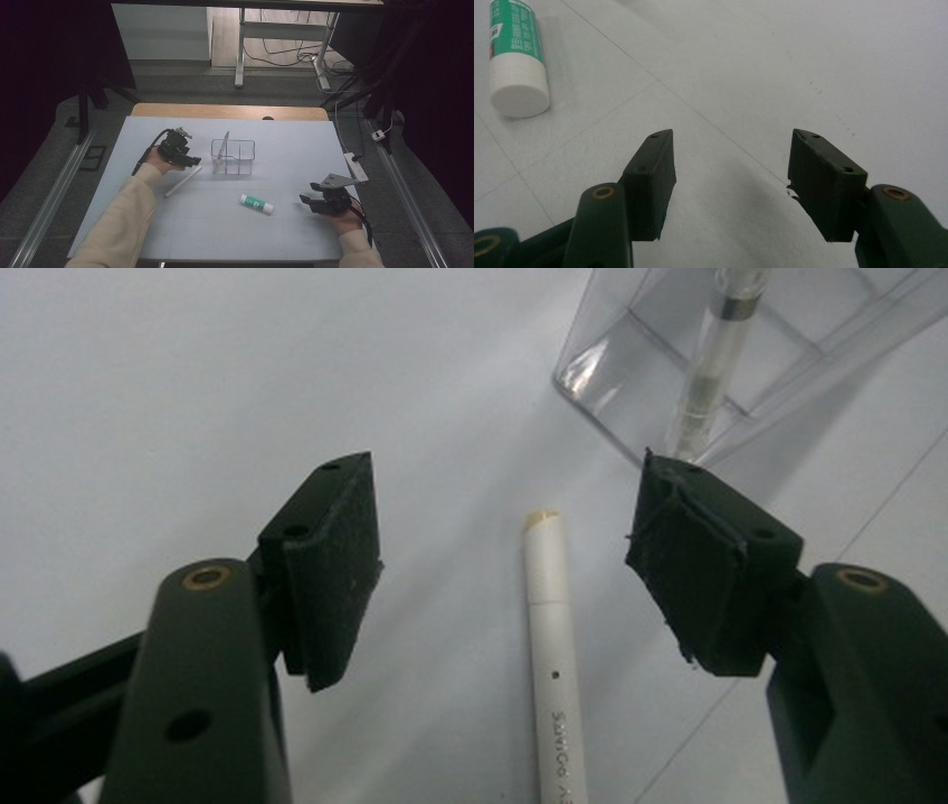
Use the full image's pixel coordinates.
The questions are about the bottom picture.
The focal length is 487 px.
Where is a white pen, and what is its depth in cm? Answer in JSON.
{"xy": [553, 646], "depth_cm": 14.2}
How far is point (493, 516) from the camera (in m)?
0.16
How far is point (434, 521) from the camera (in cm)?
15.5
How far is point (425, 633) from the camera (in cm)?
14.7
